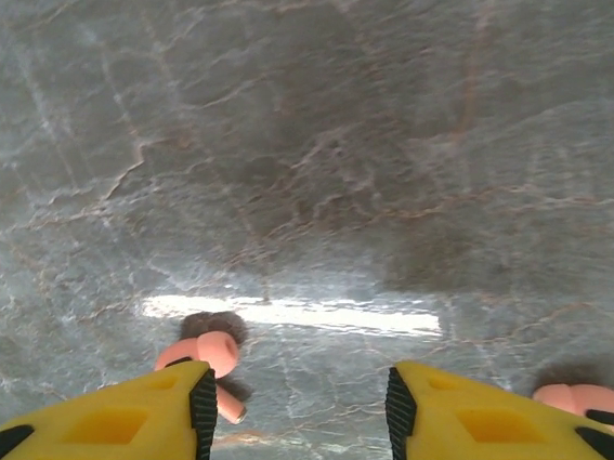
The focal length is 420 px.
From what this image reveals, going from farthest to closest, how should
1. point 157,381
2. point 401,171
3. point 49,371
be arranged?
point 49,371
point 401,171
point 157,381

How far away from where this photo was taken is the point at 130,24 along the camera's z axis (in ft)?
0.31

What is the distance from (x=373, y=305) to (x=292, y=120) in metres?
0.05

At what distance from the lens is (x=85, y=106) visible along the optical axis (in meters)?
0.10

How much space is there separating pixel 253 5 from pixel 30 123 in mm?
65

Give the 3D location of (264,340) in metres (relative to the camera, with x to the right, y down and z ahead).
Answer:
(-0.012, 0.032, 0.123)

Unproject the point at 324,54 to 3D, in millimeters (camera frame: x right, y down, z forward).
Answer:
(4, -39, 94)

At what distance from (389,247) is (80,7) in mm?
93

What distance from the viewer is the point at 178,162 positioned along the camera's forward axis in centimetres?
10.7

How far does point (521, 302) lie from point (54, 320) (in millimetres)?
135

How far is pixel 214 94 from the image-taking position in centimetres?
10.0

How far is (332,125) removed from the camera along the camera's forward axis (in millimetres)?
99

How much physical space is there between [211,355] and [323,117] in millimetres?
69

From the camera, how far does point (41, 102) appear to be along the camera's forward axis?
0.10 meters

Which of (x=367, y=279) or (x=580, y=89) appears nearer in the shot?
(x=580, y=89)

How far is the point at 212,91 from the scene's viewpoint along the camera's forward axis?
0.10m

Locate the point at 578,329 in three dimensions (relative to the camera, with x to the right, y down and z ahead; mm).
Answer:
(71, 26, 112)

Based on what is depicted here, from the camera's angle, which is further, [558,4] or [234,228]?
[234,228]

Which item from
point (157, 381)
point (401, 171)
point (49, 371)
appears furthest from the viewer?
point (49, 371)

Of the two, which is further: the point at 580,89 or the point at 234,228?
the point at 234,228

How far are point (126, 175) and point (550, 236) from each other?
0.11m

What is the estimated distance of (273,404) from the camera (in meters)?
0.13

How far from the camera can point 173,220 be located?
112 millimetres
